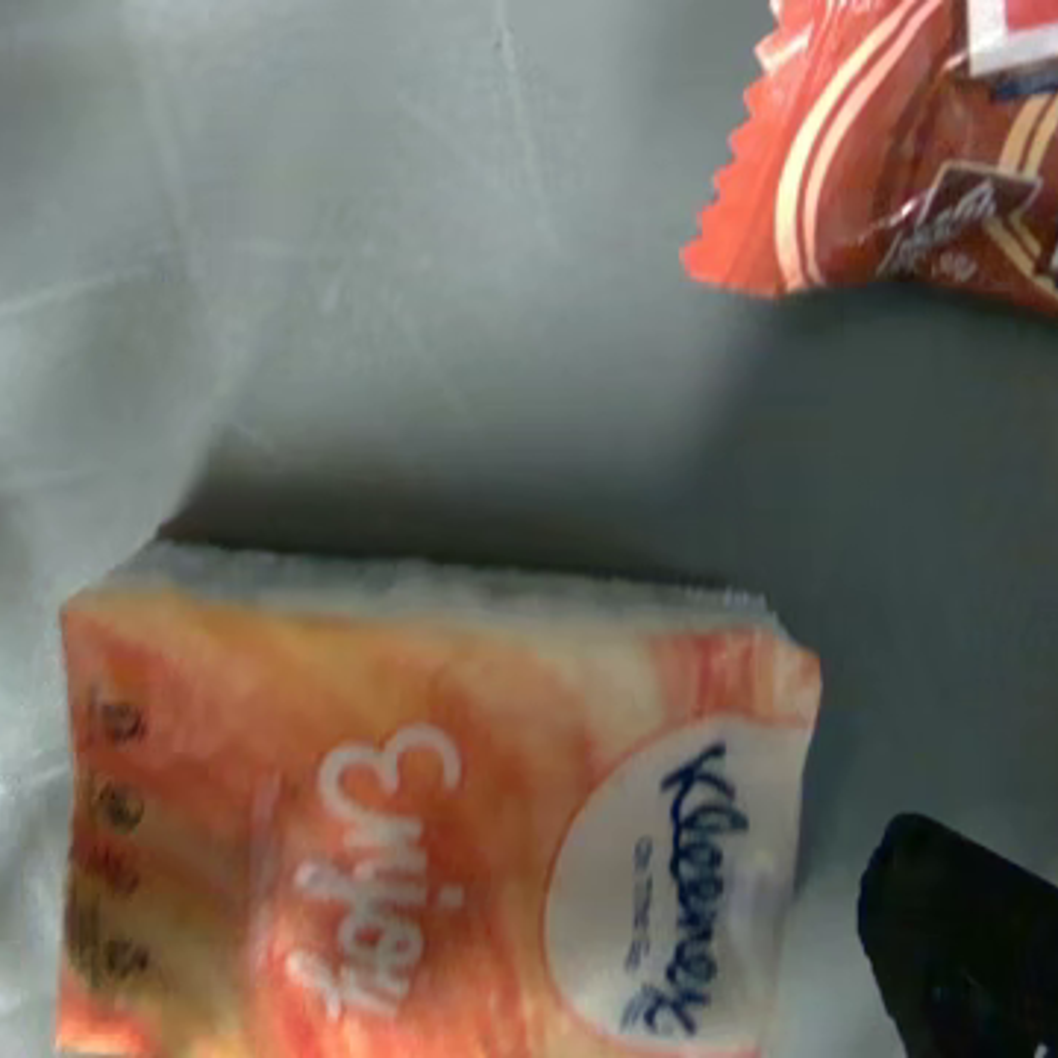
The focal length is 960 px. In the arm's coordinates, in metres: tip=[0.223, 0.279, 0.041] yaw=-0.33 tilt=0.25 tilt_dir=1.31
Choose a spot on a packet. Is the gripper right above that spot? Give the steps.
Packet: at (439, 774)
Spot straight below the gripper: (393, 867)
Error right in the image: about 0.004 m
Error up in the image: about 0.013 m
Image right, in the arm's axes = (cos(yaw), sin(yaw)) = (cos(-0.33), sin(-0.33)) = (0.946, -0.324)
Image up, in the arm's axes = (-sin(yaw), cos(yaw)) = (0.324, 0.946)
Move = error right * image right + error up * image up = 0.004 * (0.946, -0.324) + 0.013 * (0.324, 0.946) = (0.008, 0.011) m
Goal = tip + move = (0.223, 0.279) + (0.008, 0.011) = (0.231, 0.290) m
Distance to move = sqrt(0.008^2 + 0.011^2) = 0.014 m
Lined up (within 0.02 m)? 0.014 < 0.02, so yes
